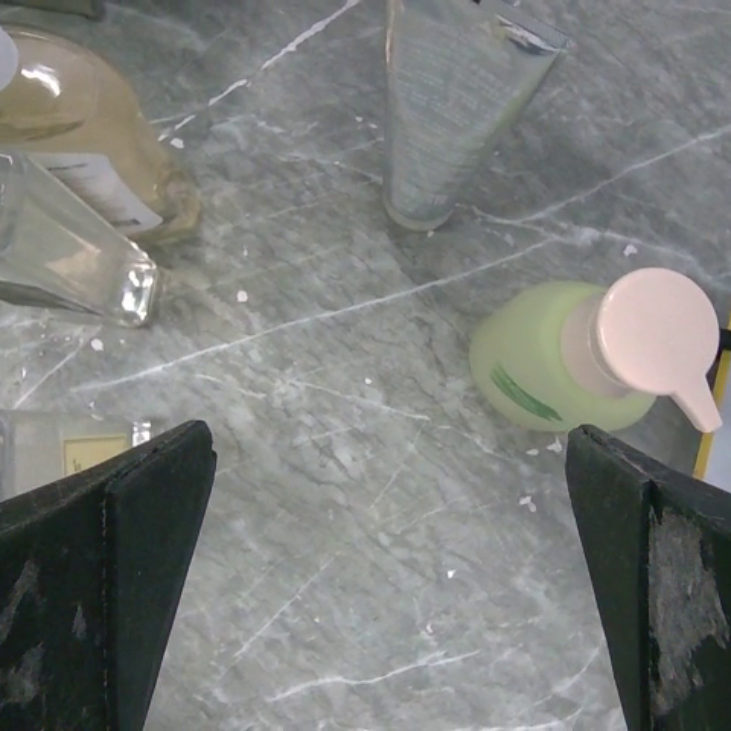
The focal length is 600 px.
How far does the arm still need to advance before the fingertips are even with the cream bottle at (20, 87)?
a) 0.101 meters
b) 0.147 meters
b
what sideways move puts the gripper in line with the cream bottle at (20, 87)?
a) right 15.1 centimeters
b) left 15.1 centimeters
b
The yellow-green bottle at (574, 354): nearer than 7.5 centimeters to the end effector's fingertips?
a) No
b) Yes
a
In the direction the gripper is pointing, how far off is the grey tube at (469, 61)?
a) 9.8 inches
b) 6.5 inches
b
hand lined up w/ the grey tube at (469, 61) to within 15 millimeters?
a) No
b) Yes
a
